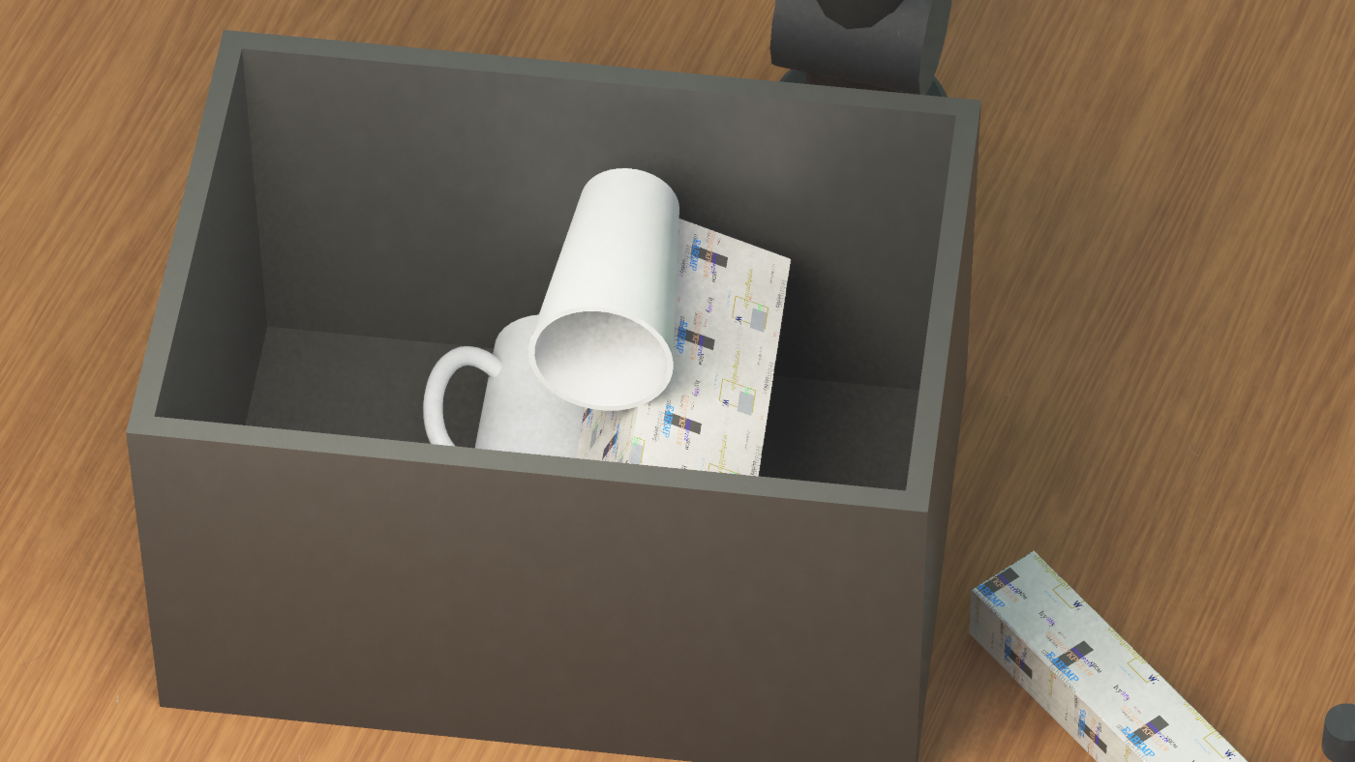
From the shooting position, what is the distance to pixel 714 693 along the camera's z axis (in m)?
2.869

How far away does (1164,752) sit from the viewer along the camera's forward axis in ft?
9.420

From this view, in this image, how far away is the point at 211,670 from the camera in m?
2.908

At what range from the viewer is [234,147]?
2.930 m

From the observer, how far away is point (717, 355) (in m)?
2.907

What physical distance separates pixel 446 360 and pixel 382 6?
1.077 feet

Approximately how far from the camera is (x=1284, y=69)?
10.522ft

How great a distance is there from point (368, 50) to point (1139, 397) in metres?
0.454

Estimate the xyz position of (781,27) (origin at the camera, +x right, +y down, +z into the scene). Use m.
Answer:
(0.054, -0.184, 3.060)

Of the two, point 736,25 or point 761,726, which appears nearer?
point 761,726

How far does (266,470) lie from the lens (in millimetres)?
2776

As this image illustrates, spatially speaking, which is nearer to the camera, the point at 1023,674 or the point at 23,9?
the point at 1023,674

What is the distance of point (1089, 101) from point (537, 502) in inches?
21.86

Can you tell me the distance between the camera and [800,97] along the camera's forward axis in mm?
2900

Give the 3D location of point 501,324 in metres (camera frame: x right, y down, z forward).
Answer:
(-0.092, -0.030, 3.064)

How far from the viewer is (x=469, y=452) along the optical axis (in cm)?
276.0

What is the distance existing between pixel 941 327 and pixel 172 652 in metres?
0.419

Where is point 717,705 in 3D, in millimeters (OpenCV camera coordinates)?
(20, 159, 2876)

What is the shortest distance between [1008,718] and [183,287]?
1.538 ft

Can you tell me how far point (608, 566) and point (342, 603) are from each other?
0.463ft
